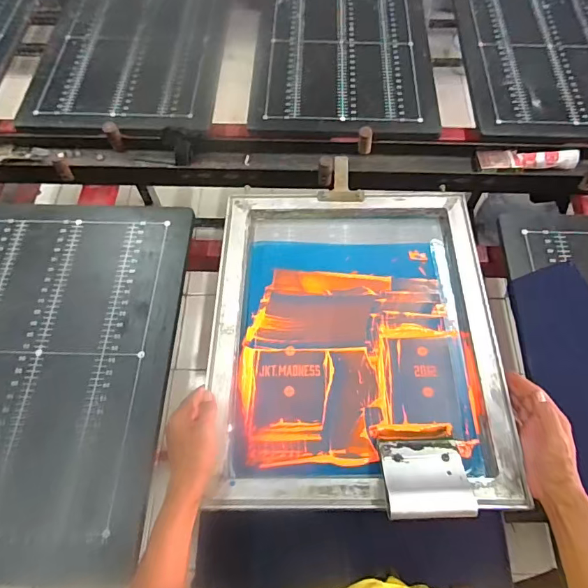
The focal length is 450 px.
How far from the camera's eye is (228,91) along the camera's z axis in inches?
38.20

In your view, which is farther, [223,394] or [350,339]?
[350,339]

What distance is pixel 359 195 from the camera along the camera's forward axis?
2.584 feet

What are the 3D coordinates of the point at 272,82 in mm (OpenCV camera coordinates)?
(-46, -445, 969)

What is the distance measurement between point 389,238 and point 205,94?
51.4 centimetres

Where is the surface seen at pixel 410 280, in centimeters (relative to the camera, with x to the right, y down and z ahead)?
(19.2, -2.1, 72.6)

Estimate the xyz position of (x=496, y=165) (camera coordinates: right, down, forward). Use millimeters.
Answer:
(377, -236, 826)

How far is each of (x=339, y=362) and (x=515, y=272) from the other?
35.6 centimetres

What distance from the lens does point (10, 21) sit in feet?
3.61

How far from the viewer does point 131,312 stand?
730 millimetres

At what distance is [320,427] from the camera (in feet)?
1.99

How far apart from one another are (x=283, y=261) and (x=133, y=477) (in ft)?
1.30

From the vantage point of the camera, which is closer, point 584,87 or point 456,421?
point 456,421

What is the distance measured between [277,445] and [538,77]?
0.94m

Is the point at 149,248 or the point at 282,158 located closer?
the point at 149,248

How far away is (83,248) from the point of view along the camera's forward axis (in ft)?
2.94

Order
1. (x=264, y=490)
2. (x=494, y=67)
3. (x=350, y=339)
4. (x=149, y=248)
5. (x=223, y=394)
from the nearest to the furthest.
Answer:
1. (x=264, y=490)
2. (x=223, y=394)
3. (x=350, y=339)
4. (x=149, y=248)
5. (x=494, y=67)

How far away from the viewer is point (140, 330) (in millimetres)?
714

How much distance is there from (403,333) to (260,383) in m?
0.23

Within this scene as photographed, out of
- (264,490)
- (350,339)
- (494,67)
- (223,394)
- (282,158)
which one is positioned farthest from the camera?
(494,67)

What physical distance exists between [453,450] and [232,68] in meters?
0.88

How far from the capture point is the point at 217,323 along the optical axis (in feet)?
2.20

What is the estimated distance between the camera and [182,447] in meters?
0.52
